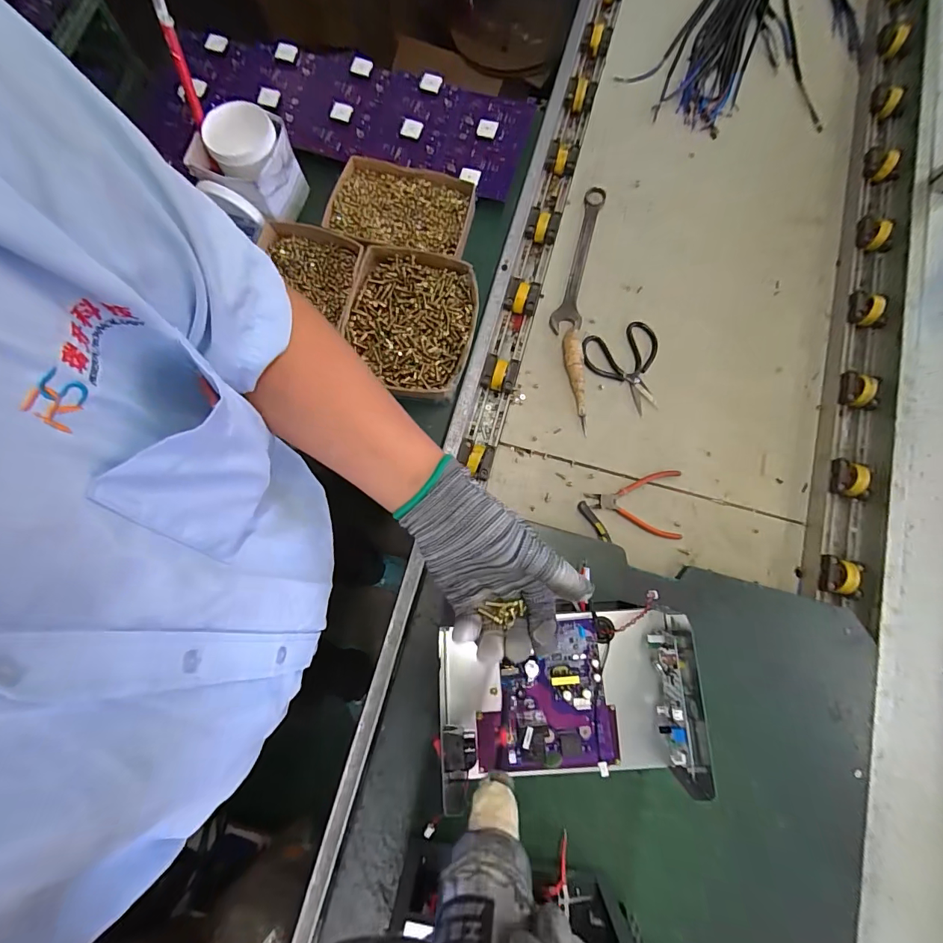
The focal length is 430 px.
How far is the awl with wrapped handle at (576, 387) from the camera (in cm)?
70.4
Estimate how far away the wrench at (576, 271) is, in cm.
76.2
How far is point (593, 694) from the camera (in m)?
0.380
